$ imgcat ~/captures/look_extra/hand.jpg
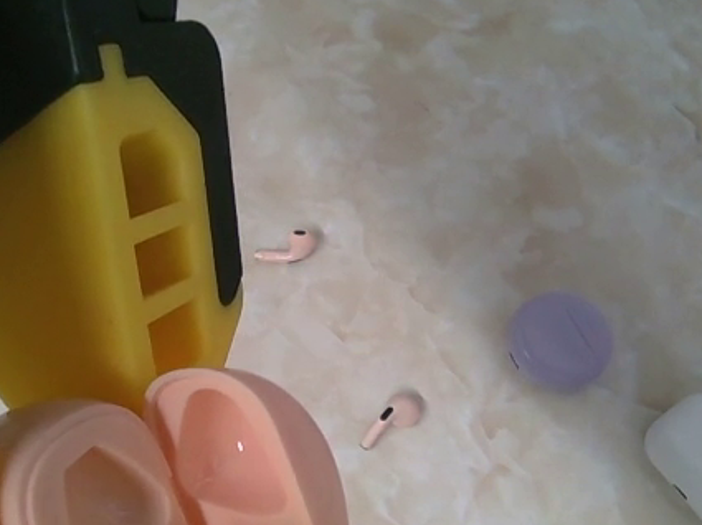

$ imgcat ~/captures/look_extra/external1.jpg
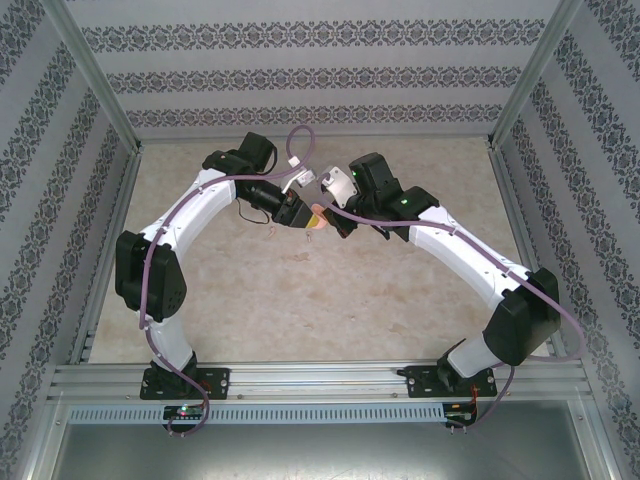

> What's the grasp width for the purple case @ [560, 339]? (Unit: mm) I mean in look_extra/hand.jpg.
48 millimetres
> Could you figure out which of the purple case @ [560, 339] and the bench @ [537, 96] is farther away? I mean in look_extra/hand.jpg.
The bench
